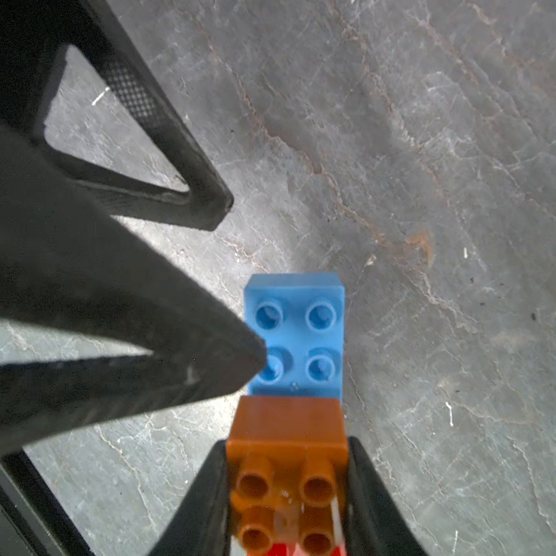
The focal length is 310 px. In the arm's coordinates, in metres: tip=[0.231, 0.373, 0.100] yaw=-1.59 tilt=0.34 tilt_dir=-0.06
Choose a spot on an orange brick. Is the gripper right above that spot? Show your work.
Orange brick: at (287, 433)
Spot straight below the gripper: (287, 454)
Gap right in the image ≈ 0.000 m
Gap up in the image ≈ 0.013 m
Image right, in the arm's axes = (cos(yaw), sin(yaw)) = (cos(-1.59), sin(-1.59)) = (-0.019, -1.000)
Image up, in the arm's axes = (-sin(yaw), cos(yaw)) = (1.000, -0.019)
Move = gap right × image right + gap up × image up = 0.000 × (-0.019, -1.000) + 0.013 × (1.000, -0.019) = (0.013, 0.000) m
Target = tip + move = (0.231, 0.373) + (0.013, 0.000) = (0.244, 0.373) m
Distance to move = √(0.013² + 0.000²) = 0.013 m
Lined up (within 0.02 m)? 0.013 < 0.02, so yes
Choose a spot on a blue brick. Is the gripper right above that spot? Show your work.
Blue brick: at (293, 328)
Spot straight below the gripper: (287, 454)
Gap right in the image ≈ 0.002 m
Gap up in the image ≈ 0.034 m
Image right, in the arm's axes = (cos(yaw), sin(yaw)) = (cos(-1.59), sin(-1.59)) = (-0.019, -1.000)
Image up, in the arm's axes = (-sin(yaw), cos(yaw)) = (1.000, -0.019)
Move = gap right × image right + gap up × image up = 0.002 × (-0.019, -1.000) + 0.034 × (1.000, -0.019) = (0.034, -0.003) m
Target = tip + move = (0.231, 0.373) + (0.034, -0.003) = (0.265, 0.370) m
Distance to move = √(0.034² + (-0.003)²) = 0.034 m
Lined up (within 0.02 m)? 0.034 ≥ 0.02, so no
